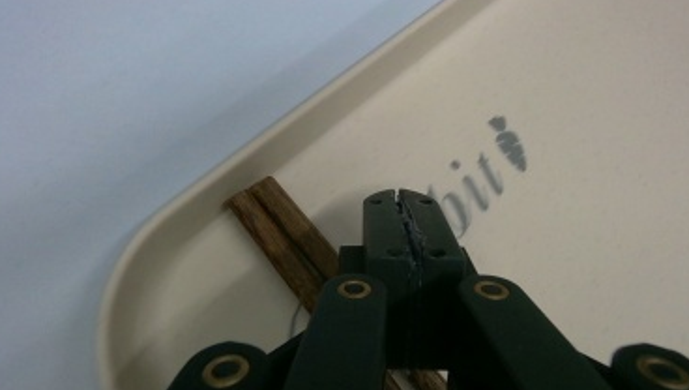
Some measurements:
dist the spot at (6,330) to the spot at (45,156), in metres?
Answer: Roughly 0.047 m in a straight line.
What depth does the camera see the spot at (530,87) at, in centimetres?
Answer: 14.6 cm from the camera.
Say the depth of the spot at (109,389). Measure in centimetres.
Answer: About 9.3 cm from the camera.
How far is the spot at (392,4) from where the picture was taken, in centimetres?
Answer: Maybe 15.3 cm.
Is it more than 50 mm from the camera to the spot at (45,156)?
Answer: Yes.
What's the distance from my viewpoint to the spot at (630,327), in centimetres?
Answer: It's roughly 12.0 cm from the lens.
